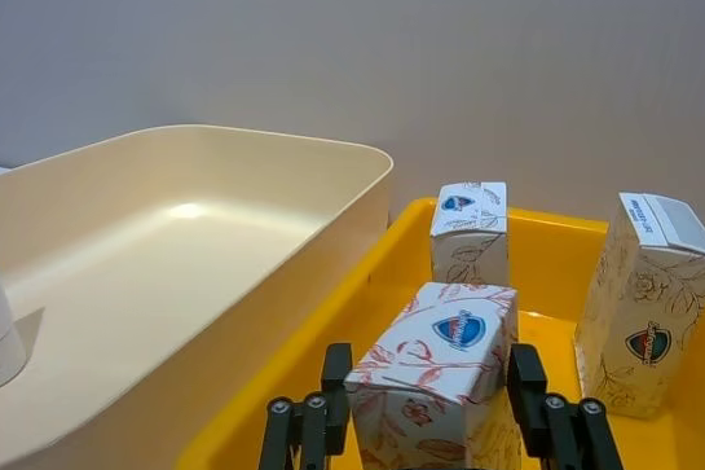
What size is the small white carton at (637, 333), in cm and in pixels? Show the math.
Actual size ≈ 10.9 cm
Edges: (612, 410), (681, 202)
Apparent size = √((681 − 612)² + (410 − 202)²) = 219 px
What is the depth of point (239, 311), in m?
0.220
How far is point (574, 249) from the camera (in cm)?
31.0
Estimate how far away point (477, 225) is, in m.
0.222
